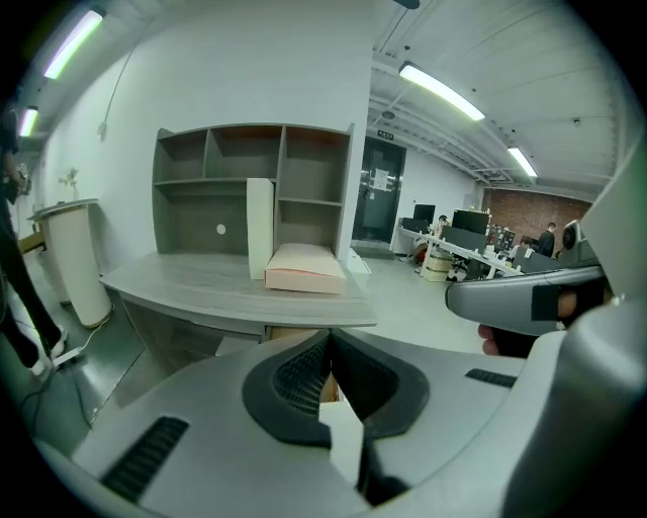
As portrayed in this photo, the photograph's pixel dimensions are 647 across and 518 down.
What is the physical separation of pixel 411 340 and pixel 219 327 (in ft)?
4.868

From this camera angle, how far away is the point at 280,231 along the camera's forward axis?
0.672 meters

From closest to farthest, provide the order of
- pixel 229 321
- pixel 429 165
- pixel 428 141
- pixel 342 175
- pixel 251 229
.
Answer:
1. pixel 229 321
2. pixel 251 229
3. pixel 342 175
4. pixel 428 141
5. pixel 429 165

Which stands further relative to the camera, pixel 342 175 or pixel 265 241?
pixel 342 175

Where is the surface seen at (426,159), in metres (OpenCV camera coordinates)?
(2.576, -2.430, 3.050)

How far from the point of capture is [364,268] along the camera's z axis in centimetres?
118.5

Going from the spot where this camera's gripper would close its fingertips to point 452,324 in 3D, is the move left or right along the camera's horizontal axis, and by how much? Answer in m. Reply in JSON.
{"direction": "right", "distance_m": 1.460}

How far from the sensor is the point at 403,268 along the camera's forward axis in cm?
294.8

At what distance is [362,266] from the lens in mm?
1218

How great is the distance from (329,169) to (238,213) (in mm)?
460

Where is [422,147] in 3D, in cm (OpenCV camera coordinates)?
(222.4, -245.9, 267.6)

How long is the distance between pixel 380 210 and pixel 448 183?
89.09 inches

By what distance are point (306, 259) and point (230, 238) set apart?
0.426 meters

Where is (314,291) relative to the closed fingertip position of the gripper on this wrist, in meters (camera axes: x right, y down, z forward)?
(-0.035, 0.057, 0.349)

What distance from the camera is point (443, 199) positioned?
135.16 inches

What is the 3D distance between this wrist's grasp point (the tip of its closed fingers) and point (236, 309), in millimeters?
330

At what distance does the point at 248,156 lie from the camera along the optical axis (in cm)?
56.1

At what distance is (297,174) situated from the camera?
2.012ft

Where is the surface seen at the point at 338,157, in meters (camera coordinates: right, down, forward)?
(0.064, -0.435, 0.606)

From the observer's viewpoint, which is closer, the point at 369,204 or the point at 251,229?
the point at 251,229

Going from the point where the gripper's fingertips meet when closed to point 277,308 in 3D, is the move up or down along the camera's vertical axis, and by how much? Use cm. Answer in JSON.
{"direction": "down", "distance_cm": 8.1}

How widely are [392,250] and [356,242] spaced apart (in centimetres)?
98.0

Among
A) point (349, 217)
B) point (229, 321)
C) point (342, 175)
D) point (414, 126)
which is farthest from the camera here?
point (414, 126)

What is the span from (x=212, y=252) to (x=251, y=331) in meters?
0.500

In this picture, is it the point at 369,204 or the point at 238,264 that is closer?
the point at 238,264

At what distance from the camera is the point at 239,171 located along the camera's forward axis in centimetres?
57.8

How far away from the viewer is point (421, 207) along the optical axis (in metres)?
2.837
